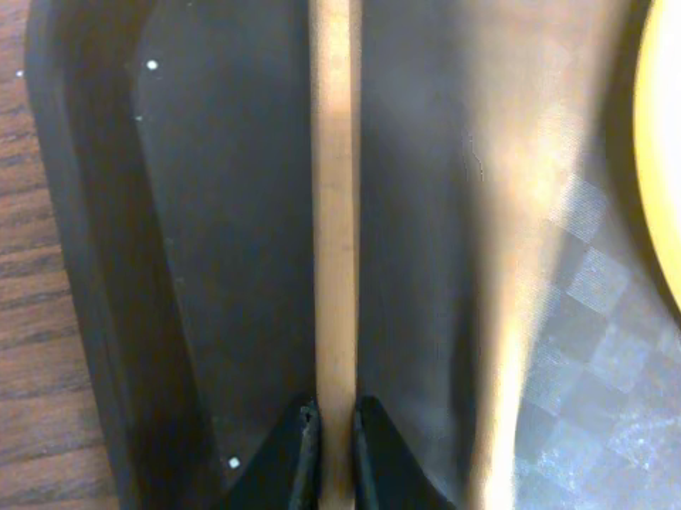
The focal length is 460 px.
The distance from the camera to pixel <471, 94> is 4.1in.
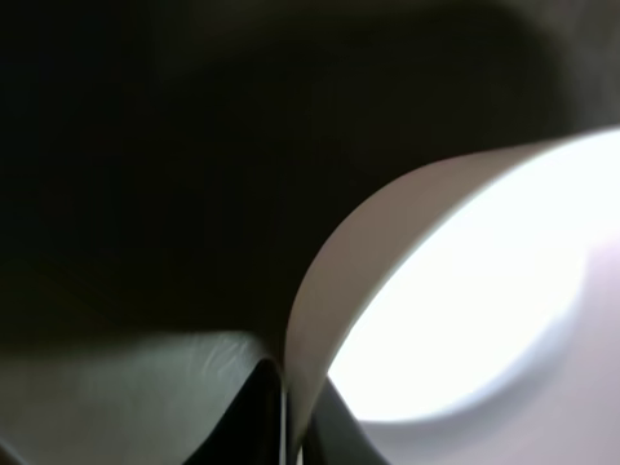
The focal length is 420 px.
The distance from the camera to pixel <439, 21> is 4.0in.
